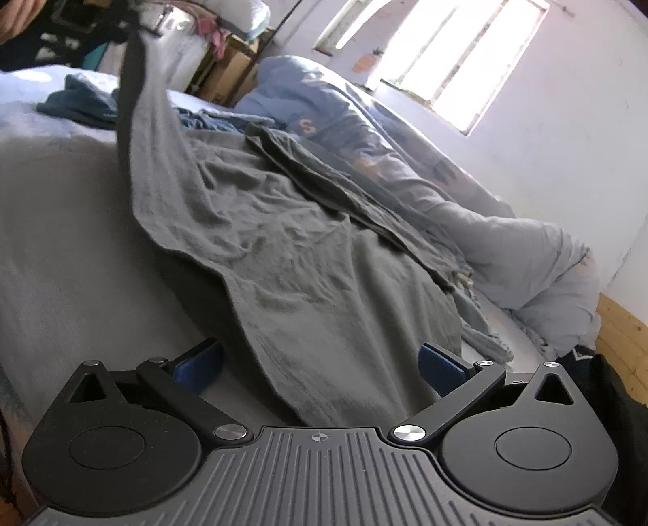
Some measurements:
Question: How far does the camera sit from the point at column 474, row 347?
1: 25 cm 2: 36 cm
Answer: 2: 36 cm

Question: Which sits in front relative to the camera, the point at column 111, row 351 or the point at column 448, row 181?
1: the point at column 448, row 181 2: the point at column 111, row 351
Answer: 2: the point at column 111, row 351

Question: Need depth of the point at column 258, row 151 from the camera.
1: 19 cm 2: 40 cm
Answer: 2: 40 cm

